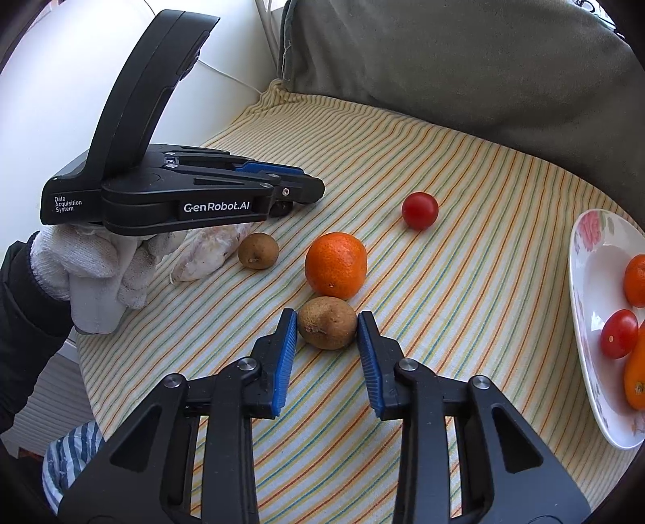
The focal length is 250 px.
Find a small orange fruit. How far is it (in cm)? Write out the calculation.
Location: (337, 257)
Edge pixels: (305, 258), (366, 271)
Size in the image = sqrt((366 - 305)**2 + (271 - 258)**2) = 62 px
Actual size ~ 3.3 cm
Distance = focal length * actual size / size in the image = 250 * 3.3 / 62 = 13.3 cm
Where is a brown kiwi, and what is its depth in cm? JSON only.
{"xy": [325, 321], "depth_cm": 11.0}
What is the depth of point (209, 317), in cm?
14.7
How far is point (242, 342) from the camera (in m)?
0.133
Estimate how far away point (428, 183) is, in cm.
18.5
